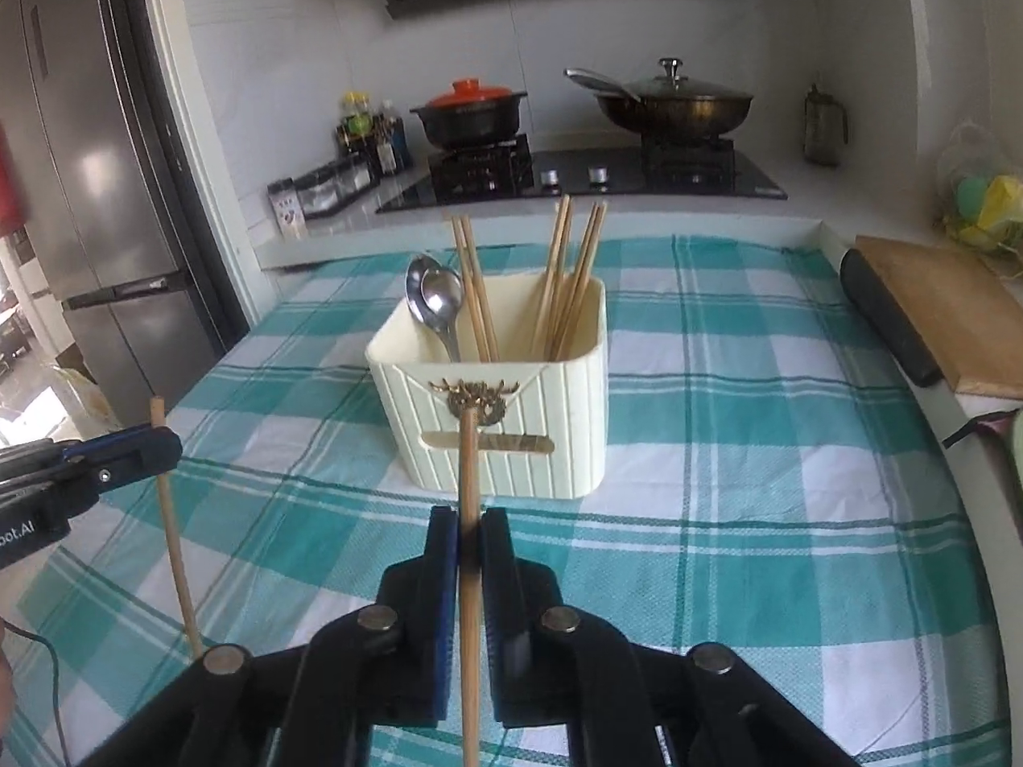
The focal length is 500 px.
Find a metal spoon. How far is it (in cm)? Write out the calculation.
Location: (435, 291)
Endpoints: (410, 308), (459, 308)
Size in the image = 459 - 410 = 49 px
True size: about 4.1 cm
Distance = focal length * true size / size in the image = 500 * 4.1 / 49 = 41.8 cm
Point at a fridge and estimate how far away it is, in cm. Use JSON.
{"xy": [121, 254], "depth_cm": 97.2}
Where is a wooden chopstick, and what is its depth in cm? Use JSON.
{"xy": [560, 345], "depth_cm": 37.7}
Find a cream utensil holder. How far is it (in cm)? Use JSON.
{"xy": [546, 447], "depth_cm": 33.0}
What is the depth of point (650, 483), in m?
0.352
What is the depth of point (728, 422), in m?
0.380
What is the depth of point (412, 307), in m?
0.397
